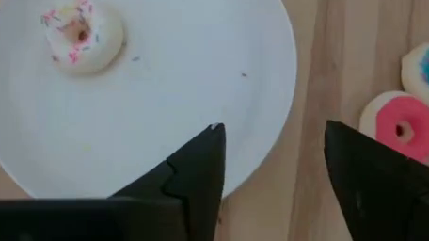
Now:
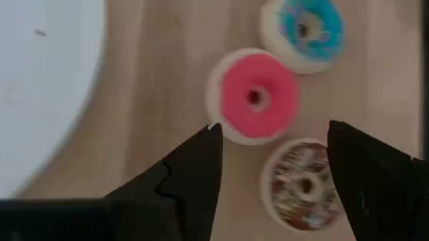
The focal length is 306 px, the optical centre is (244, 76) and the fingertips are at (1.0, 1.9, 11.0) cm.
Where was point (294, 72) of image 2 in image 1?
out of view
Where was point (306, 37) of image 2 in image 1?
out of view
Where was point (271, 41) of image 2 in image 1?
[413, 86]
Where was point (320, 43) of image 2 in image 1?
out of view
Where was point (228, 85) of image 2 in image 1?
[381, 119]
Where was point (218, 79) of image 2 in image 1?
[373, 114]
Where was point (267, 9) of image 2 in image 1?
[409, 60]
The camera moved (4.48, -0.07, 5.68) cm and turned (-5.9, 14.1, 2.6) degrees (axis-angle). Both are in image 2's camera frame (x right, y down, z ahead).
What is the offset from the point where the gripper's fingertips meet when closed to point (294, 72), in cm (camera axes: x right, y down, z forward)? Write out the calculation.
Match in image 1: out of view, so can't triangulate
Depth ≈ 16.9 cm
Right of the camera = (x - centre x) * depth / focal length = (294 - 244) * 16.9 / 306 = 2.8 cm
Down from the camera = (y - centre y) * depth / focal length = (72 - 76) * 16.9 / 306 = -0.2 cm
From the fingertips = (right, down, depth) - fingertips = (2.8, -0.2, 16.9) - (1.0, 1.9, 11.0) = (1.8, -2.1, 5.9) cm
Between the fingers? no
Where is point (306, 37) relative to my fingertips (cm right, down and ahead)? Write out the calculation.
Match in image 1: out of view, so can't triangulate
Depth ≈ 16.5 cm
Right of the camera = (x - centre x) * depth / focal length = (306 - 244) * 16.5 / 306 = 3.3 cm
Down from the camera = (y - centre y) * depth / focal length = (37 - 76) * 16.5 / 306 = -2.1 cm
From the fingertips = (right, down, depth) - fingertips = (3.3, -2.1, 16.5) - (1.0, 1.9, 11.0) = (2.3, -4.0, 5.5) cm
Between the fingers? no
